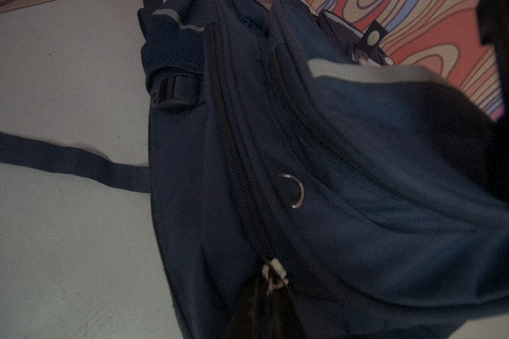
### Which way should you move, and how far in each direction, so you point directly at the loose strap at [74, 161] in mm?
Left: 174 mm, up: 11 mm.

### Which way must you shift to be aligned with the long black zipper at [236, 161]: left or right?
Left.

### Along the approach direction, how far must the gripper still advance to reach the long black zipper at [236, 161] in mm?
28 mm.

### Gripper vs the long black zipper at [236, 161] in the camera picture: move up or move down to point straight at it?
Up.

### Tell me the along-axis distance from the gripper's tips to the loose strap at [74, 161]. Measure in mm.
100 mm.

